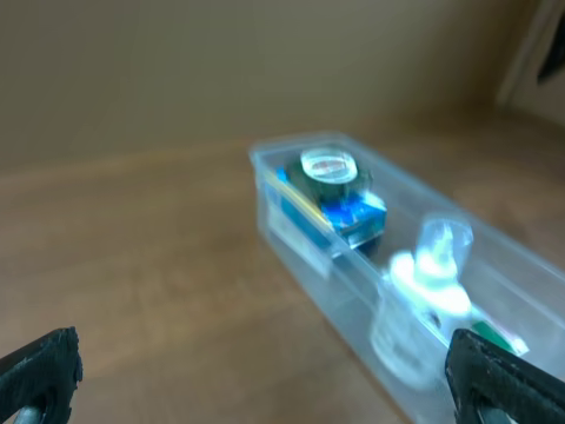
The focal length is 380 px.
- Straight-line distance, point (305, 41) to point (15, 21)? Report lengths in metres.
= 0.416
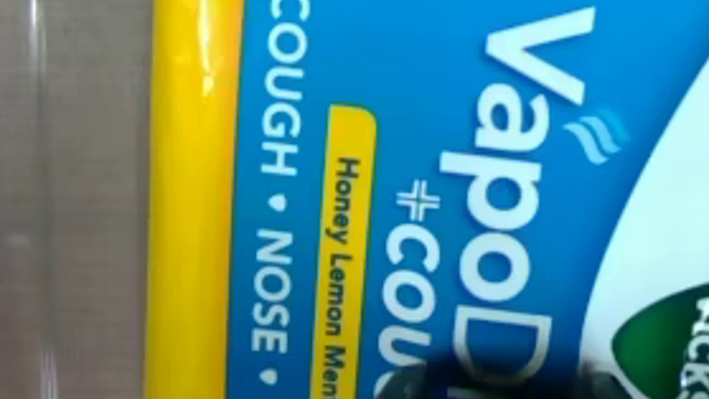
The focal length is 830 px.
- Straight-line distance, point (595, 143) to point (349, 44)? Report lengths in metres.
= 0.029
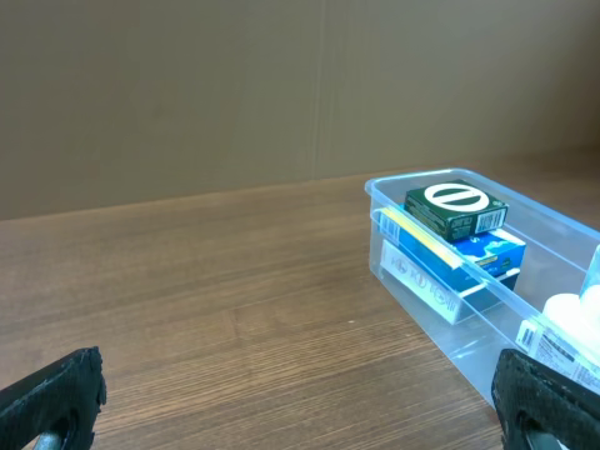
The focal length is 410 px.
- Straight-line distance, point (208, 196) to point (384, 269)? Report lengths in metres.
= 0.312
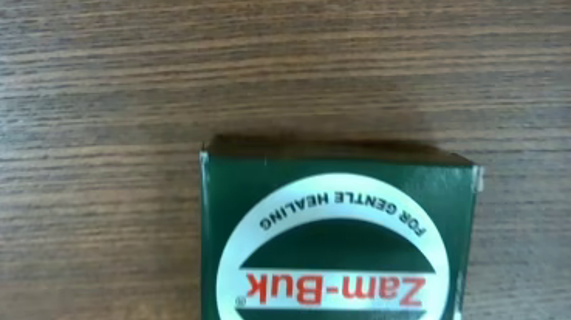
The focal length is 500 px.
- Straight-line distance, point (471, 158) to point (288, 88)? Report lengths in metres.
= 0.056
